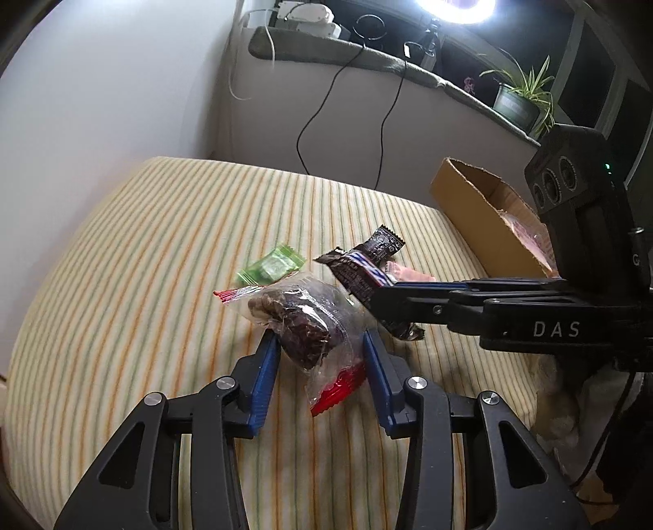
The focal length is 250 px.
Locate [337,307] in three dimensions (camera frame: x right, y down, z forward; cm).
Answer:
(0.7, 1.7, 11.8)

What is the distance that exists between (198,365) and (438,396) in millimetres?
116

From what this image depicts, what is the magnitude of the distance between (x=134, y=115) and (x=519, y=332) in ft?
1.272

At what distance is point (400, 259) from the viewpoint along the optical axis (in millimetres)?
220

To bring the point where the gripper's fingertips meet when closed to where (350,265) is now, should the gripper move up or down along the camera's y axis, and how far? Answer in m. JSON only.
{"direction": "up", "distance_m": 0.038}

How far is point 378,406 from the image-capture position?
7.9 centimetres

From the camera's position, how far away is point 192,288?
147 millimetres

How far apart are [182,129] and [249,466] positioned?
0.468 meters

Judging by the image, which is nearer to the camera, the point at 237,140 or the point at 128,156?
the point at 128,156

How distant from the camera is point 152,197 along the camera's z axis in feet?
0.625

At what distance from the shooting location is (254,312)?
107 millimetres

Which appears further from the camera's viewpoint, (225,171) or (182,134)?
(182,134)

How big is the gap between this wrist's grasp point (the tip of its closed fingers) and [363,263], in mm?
52

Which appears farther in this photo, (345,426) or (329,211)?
(329,211)

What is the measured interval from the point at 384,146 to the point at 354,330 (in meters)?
0.547

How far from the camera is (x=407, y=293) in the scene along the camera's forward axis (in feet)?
0.408

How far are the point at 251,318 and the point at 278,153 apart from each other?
0.525m

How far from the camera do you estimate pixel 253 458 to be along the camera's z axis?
0.306 ft

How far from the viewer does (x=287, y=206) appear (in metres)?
0.227

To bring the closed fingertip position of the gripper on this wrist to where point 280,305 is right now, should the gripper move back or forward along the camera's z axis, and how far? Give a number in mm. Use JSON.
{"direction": "back", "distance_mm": 25}

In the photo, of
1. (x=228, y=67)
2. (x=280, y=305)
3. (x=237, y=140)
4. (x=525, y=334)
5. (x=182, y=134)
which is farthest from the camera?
(x=237, y=140)

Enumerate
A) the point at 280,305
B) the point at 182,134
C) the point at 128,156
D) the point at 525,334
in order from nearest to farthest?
the point at 525,334 → the point at 280,305 → the point at 128,156 → the point at 182,134

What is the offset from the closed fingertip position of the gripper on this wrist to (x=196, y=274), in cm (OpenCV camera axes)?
(-8.4, -3.2, 2.3)

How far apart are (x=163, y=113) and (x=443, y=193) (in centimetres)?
42.1

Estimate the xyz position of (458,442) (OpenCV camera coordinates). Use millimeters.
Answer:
(90, 114, 119)

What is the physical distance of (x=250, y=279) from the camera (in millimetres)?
163

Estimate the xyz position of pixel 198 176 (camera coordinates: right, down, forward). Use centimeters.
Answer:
(-12.7, -9.7, 22.4)
